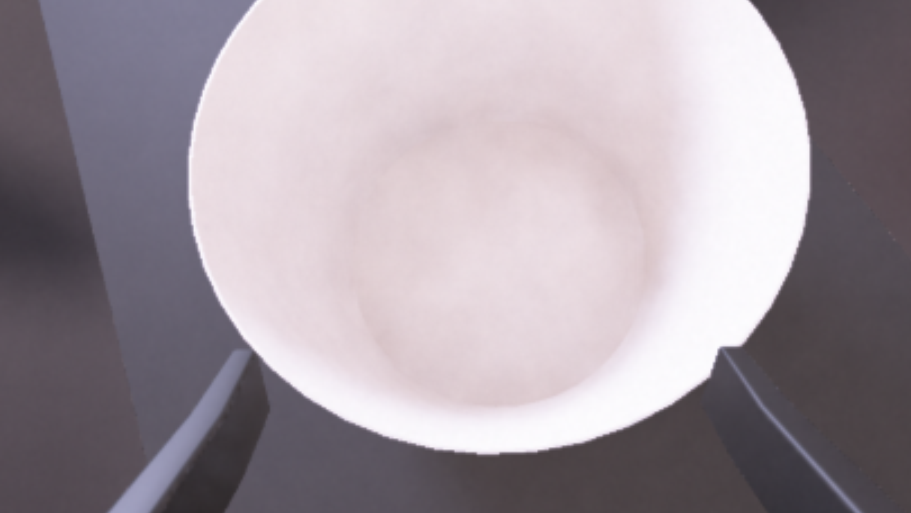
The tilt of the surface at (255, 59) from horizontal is 90°.
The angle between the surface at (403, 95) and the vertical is 2°.
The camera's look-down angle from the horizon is 75°.
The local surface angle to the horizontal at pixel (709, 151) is 89°.
